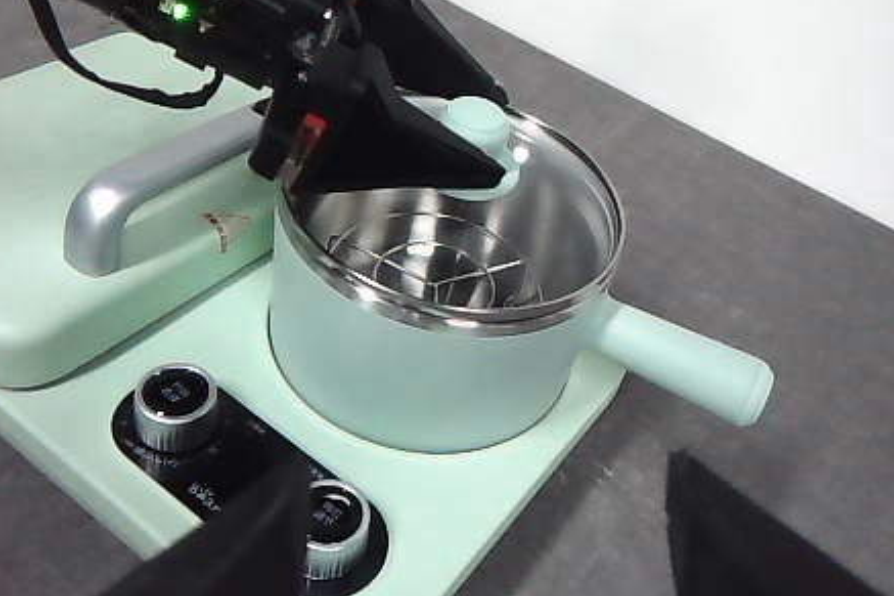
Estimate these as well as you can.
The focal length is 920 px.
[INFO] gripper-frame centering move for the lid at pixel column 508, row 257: right 0.01 metres, down 0.09 metres
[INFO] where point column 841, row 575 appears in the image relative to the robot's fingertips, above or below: below
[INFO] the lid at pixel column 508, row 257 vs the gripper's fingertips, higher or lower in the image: higher
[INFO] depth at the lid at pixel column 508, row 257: 0.47 metres
